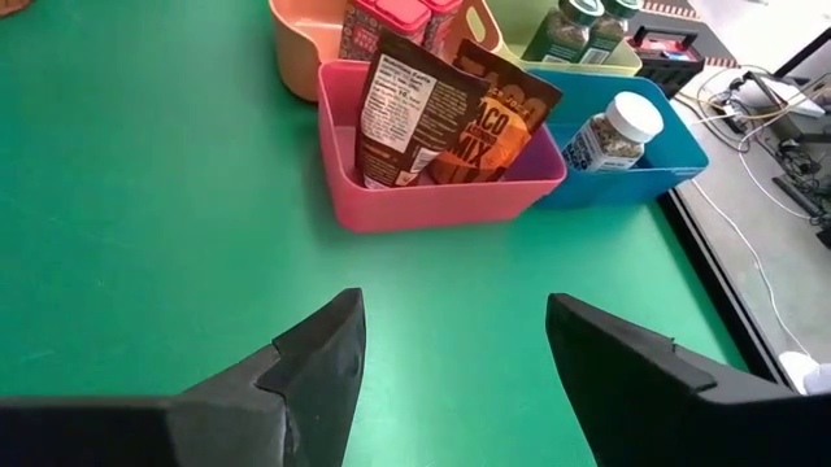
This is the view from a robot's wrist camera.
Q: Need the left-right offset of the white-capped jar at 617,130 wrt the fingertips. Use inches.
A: Something like 5.7 in to the right.
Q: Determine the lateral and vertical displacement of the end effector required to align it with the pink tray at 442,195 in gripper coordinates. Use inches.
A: Move the gripper 0.1 in to the right and 0.9 in down.
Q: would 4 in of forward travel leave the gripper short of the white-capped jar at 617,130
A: yes
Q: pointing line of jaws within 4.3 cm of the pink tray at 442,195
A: yes
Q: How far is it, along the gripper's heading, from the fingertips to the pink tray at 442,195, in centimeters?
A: Around 19.5 cm forward.
